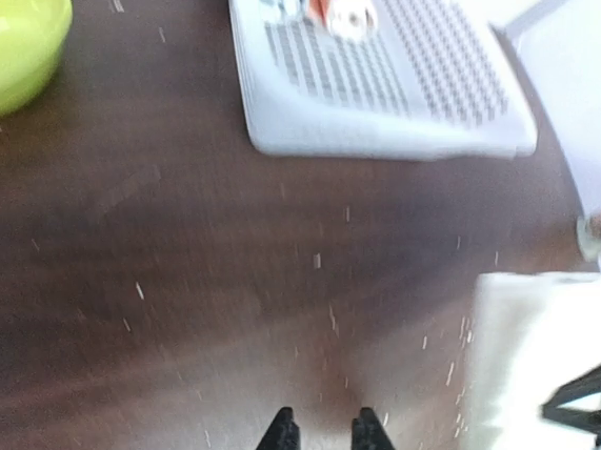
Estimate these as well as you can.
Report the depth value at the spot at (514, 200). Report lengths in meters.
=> 0.399 meters or so.
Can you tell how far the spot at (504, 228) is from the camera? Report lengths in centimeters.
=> It's about 37.0 centimeters away.
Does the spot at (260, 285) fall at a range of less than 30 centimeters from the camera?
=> Yes.
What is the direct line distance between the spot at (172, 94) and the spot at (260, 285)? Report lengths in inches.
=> Looks like 6.0 inches.
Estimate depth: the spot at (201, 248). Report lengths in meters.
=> About 0.217 meters from the camera.
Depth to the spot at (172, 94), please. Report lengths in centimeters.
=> Its depth is about 23.9 centimeters.
